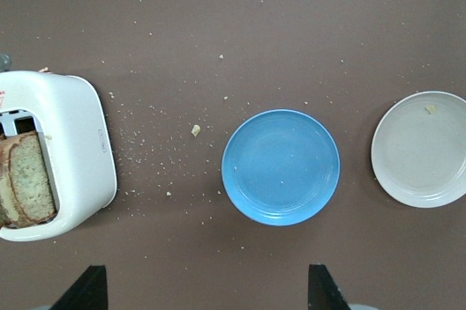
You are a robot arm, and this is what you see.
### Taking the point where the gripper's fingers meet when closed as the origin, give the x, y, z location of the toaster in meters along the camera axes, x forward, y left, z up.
(0.259, 0.266, 0.112)

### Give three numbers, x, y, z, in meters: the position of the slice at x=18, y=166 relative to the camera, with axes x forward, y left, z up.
(0.385, 0.240, -0.026)

